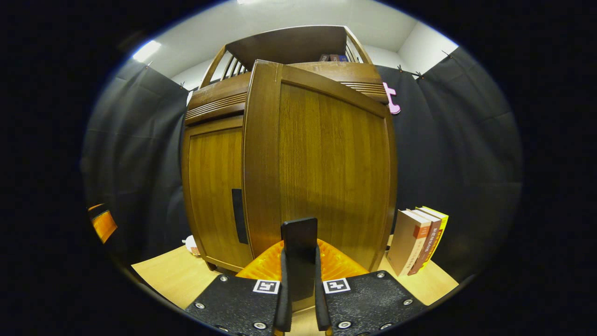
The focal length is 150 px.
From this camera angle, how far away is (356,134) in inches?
8.65

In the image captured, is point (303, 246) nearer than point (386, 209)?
Yes

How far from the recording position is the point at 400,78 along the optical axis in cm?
76.9

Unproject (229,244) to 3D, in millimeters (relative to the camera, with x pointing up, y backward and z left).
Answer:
(-245, -358, 205)

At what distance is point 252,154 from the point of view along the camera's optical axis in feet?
0.454

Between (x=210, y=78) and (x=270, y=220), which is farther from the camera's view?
(x=210, y=78)

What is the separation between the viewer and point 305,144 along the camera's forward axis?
17.0 centimetres

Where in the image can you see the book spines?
[422, 241]

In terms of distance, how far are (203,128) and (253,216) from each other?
1.239ft

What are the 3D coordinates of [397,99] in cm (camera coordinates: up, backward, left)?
(58.0, -78.4, -70.5)

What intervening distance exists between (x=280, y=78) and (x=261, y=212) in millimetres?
174

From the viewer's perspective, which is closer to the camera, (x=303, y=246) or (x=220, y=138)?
(x=303, y=246)

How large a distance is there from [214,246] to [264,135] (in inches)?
17.94

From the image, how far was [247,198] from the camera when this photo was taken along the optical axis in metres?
0.135

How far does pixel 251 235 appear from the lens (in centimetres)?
13.5

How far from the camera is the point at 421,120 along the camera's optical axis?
74.0 centimetres

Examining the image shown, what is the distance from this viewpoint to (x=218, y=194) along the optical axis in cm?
35.3

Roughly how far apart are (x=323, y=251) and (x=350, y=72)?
42.1 cm
